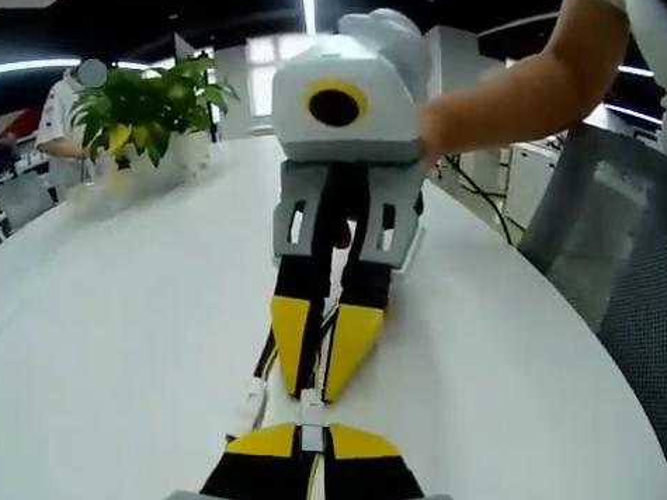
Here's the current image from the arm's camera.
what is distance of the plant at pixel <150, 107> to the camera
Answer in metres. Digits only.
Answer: 0.457
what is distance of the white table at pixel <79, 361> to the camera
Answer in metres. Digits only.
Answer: 0.141
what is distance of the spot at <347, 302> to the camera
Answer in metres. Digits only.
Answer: 0.137
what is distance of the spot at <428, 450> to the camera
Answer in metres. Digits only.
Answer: 0.105
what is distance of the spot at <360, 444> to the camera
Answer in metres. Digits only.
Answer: 0.082
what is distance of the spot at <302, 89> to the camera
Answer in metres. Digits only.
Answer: 0.121
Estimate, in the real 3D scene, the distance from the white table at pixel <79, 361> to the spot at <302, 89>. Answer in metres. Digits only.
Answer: 0.224
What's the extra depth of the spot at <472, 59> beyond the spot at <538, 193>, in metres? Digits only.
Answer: 1.828
